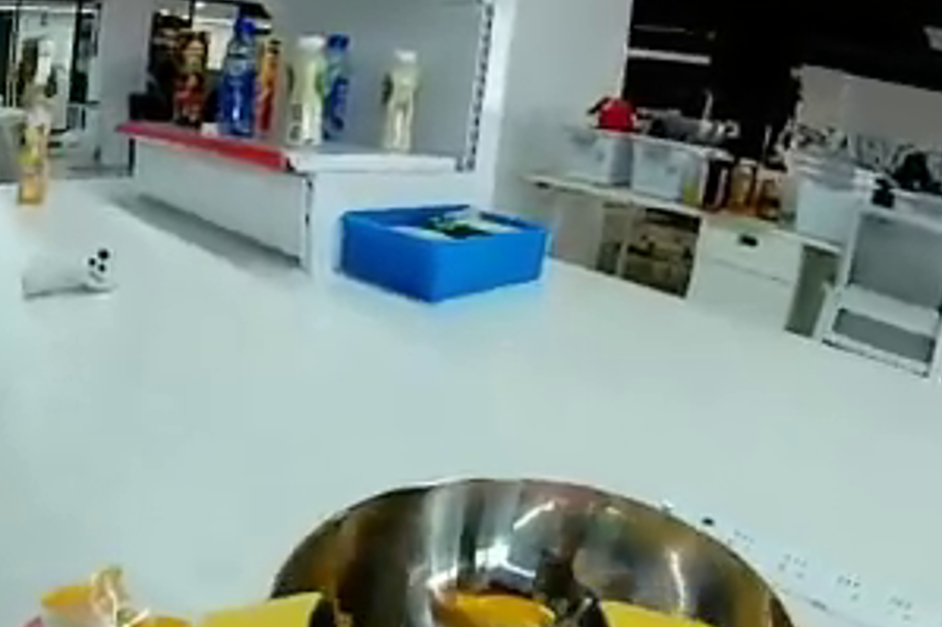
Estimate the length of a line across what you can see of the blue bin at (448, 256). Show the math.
Actual span ≈ 31.8 cm
Edges: (338, 255), (546, 255)
Span in pixels = 546 - 338 = 208 px
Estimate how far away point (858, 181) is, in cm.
192.7
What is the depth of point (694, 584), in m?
0.256
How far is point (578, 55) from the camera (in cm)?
311.9
